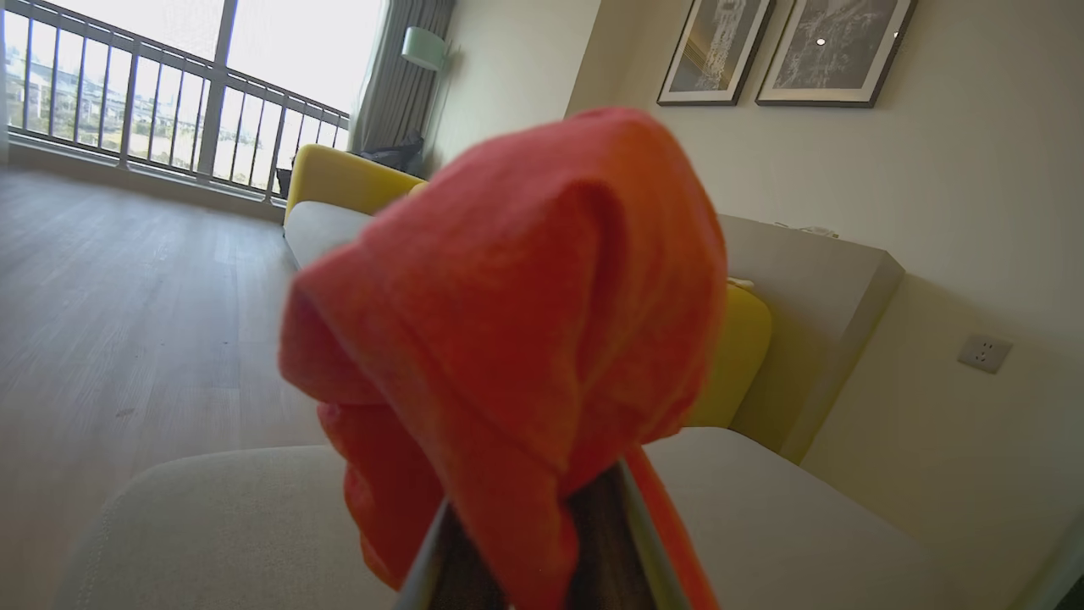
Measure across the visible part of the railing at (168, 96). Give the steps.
Physical size ≈ 75.2 cm
Endpoints: (147, 165), (183, 52)
Size in the image = √((183 - 147)² + (165 - 52)²) = 119 px
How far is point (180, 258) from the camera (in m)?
1.73
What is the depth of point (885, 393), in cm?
107.1
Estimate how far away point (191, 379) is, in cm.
103.0
